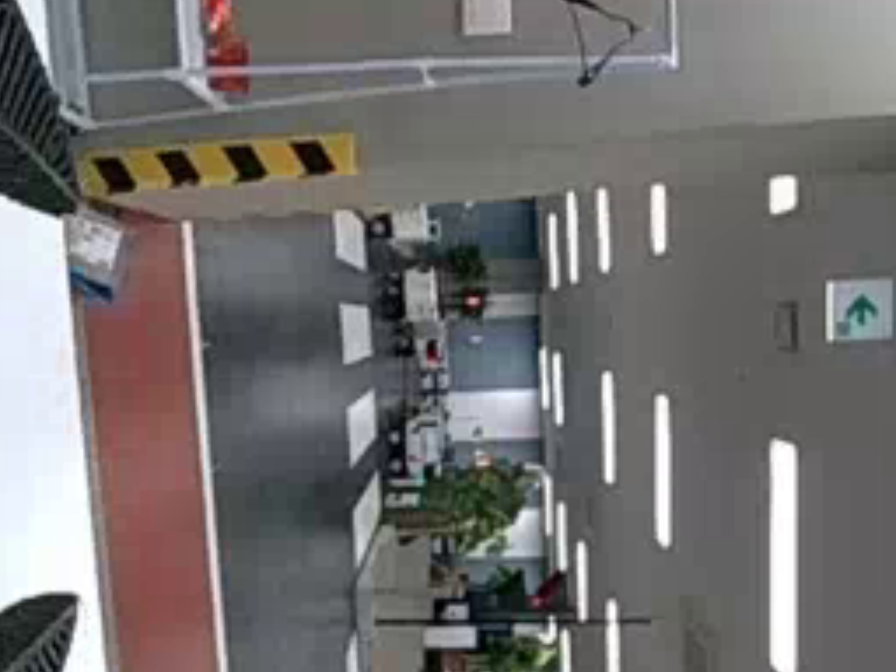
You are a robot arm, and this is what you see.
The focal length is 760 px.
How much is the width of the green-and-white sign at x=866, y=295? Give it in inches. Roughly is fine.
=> 9 inches
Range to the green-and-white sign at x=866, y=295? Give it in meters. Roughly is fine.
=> 2.75 meters
